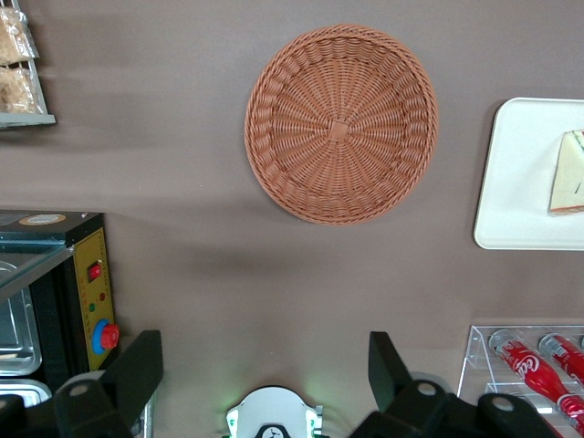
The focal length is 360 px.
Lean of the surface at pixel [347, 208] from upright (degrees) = 41
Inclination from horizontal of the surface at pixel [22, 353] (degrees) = 7
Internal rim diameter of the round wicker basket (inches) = 11
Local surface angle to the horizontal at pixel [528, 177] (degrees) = 0
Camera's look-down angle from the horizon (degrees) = 74
